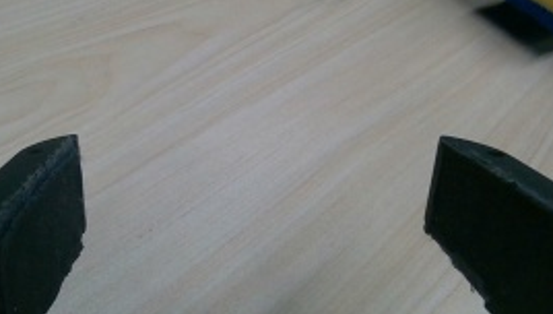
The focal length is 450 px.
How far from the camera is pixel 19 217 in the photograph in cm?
6.5

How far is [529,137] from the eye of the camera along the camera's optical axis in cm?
24.0

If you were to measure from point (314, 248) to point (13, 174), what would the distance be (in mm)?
120

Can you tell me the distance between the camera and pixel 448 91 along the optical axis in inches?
9.80

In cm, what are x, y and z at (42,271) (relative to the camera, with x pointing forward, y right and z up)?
(7.4, -4.1, -2.0)

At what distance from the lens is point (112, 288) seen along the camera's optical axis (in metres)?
0.14

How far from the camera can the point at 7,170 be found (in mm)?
74

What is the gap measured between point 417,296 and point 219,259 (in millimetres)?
72

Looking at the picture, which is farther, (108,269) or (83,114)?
(83,114)

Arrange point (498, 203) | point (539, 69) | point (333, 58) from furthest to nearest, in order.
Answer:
point (539, 69) > point (333, 58) > point (498, 203)

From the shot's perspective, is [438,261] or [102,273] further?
[438,261]

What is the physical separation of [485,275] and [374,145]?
126mm

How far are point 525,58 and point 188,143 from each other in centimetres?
21.5

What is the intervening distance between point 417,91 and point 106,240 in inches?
6.80

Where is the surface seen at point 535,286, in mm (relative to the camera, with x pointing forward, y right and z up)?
(78, 40, -20)

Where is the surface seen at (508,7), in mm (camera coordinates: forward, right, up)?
(322, 157, 103)

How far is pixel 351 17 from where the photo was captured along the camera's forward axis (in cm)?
27.4

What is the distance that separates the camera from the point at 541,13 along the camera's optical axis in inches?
10.64

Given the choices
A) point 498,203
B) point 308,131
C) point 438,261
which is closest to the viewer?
point 498,203

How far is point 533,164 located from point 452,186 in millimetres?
156

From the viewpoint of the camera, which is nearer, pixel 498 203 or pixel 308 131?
pixel 498 203

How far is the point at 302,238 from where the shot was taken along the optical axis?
0.567ft

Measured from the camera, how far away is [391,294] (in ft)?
0.55
